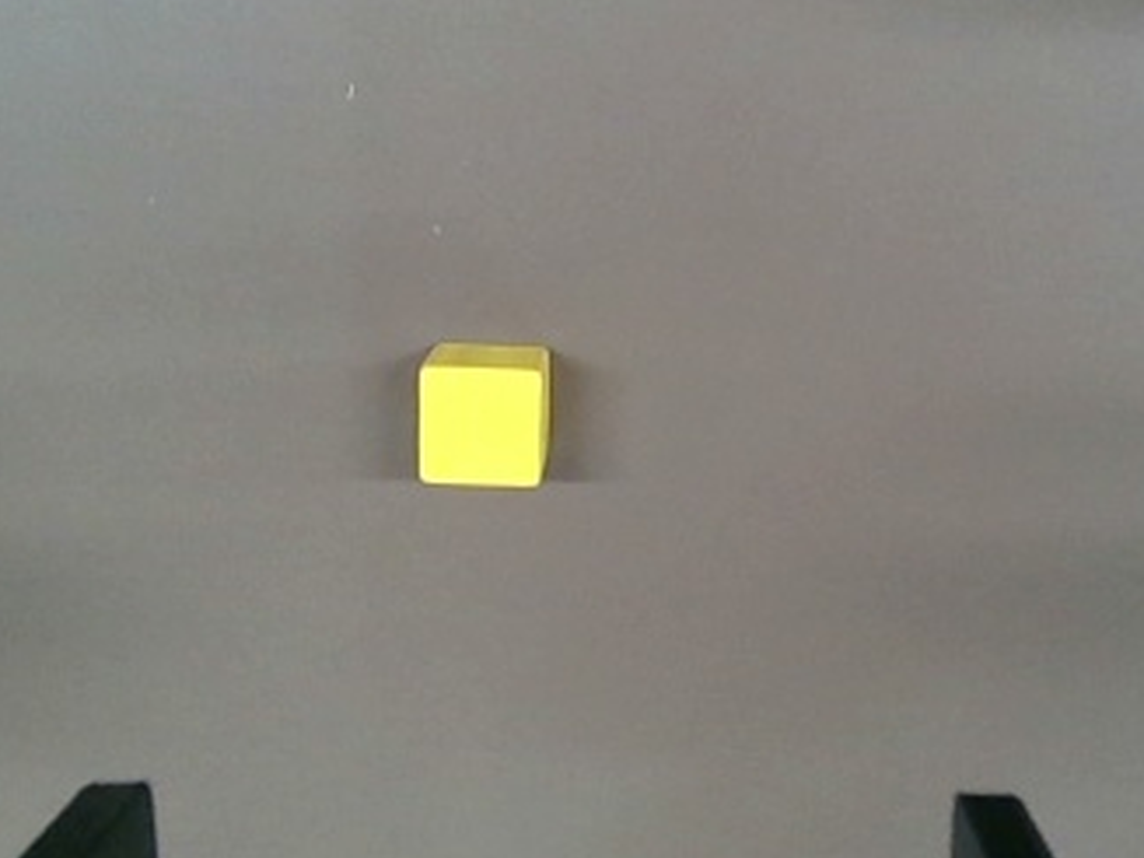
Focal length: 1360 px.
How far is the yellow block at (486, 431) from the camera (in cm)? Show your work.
Real span ≈ 5.6 cm
Opposite edges: (486, 348), (486, 485)
Span in pixels = 485 - 348 = 137 px
Distance = focal length * real span / span in pixels = 1360 * 5.6 / 137 = 55.6 cm
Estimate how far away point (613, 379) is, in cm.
59.2
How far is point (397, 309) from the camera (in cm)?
58.5
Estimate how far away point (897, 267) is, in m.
0.58
